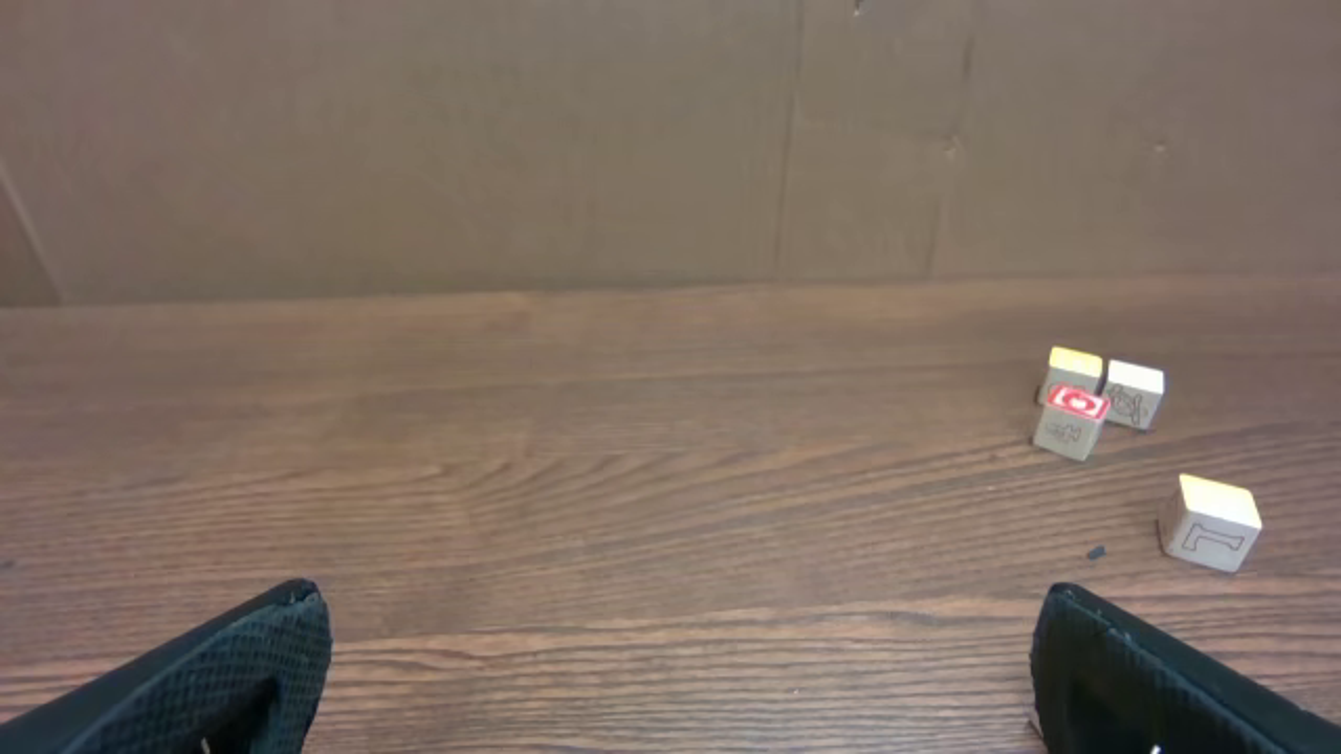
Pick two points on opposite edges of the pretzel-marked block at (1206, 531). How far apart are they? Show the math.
Real size ≈ 3.9 cm
Opposite edges: (1198, 562), (1219, 485)
Size in pixels = sqrt((1219 - 1198)^2 + (562 - 485)^2) = 80 px
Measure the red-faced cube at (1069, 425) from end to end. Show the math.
Real size ≈ 4.0 cm
Opposite edges: (1058, 454), (1082, 391)
Size in pixels = sqrt((1082 - 1058)^2 + (454 - 391)^2) = 67 px
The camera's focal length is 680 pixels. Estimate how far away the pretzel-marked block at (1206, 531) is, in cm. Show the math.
Depth = focal length * real size / size in pixels = 680 * 3.9 / 80 = 33.1 cm
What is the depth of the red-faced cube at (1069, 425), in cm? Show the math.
Depth = focal length * real size / size in pixels = 680 * 4.0 / 67 = 40.6 cm
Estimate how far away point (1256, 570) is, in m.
0.323
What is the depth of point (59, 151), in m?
0.547
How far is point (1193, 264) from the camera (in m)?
0.658
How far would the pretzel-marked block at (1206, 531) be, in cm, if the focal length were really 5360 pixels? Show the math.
Depth = focal length * real size / size in pixels = 5360 * 3.9 / 80 = 261.3 cm
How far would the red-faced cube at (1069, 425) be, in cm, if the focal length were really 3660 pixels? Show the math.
Depth = focal length * real size / size in pixels = 3660 * 4.0 / 67 = 218.5 cm
